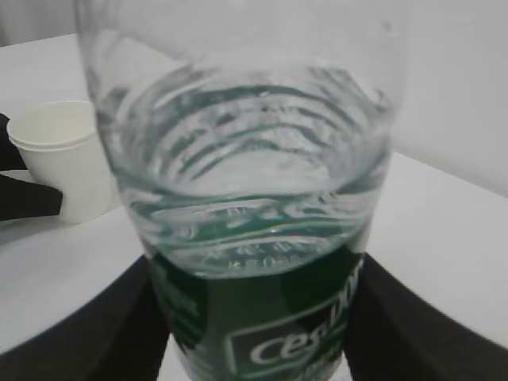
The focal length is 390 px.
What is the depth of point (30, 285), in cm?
29.0
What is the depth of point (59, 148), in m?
0.303
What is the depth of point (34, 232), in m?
0.337
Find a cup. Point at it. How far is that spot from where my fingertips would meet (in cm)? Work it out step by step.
Where the fingertips would meet: at (252, 258), depth ≈ 12.1 cm
Cup: at (60, 155), depth ≈ 30.6 cm
Ahead = object depth − fingertip depth = 30.6 − 12.1 = 18.5 cm
Right of the fingertips ≈ -15.1 cm
Down from the fingertips ≈ -4.2 cm
Distance = √(ahead² + right² + down²) = √(18.5² + (-15.1)² + (-4.2)²) = 24.2 cm
